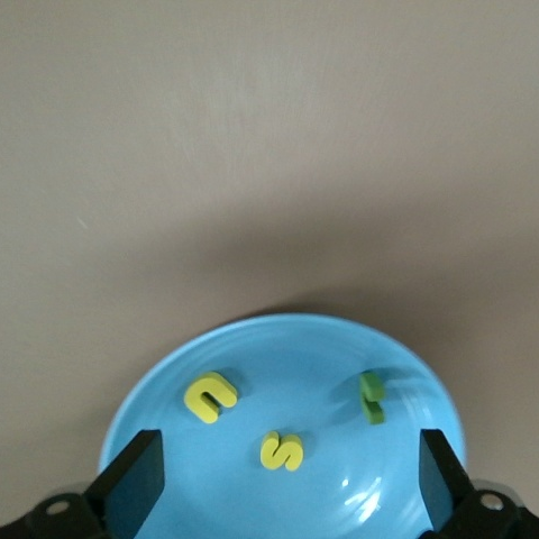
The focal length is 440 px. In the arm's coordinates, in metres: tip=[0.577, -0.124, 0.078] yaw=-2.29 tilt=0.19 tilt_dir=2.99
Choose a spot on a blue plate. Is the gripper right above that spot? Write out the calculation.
Blue plate: pixel (292, 365)
Going straight down, the gripper lands at: (286, 354)
Offset right in the picture ≈ 0.003 m
Offset up in the picture ≈ -0.007 m
Picture right, in the arm's axes = (cos(yaw), sin(yaw)) = (cos(-2.29), sin(-2.29)) = (-0.659, -0.752)
Picture up, in the arm's axes = (-sin(yaw), cos(yaw)) = (0.752, -0.659)
Move = offset right × picture right + offset up × picture up = 0.003 × (-0.659, -0.752) + (-0.007) × (0.752, -0.659) = (-0.007, 0.002) m
New position = tip + move = (0.577, -0.124) + (-0.007, 0.002) = (0.570, -0.122) m
Length of the move = √((-0.007)² + 0.002²) = 0.007 m
Lined up (within 0.02 m)? 0.007 < 0.02, so yes
